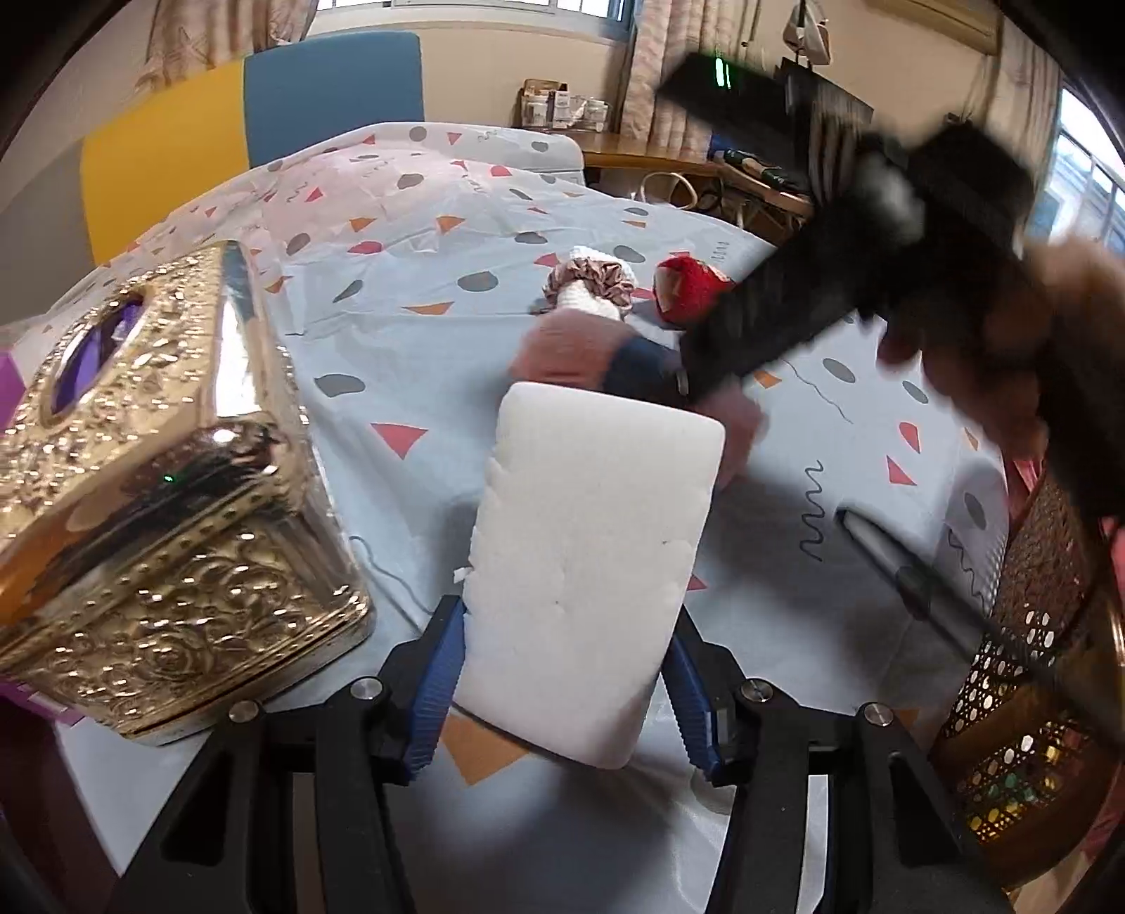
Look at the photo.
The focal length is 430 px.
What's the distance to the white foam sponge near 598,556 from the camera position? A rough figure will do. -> 4 in.
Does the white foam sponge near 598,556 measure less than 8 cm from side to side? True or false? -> True.
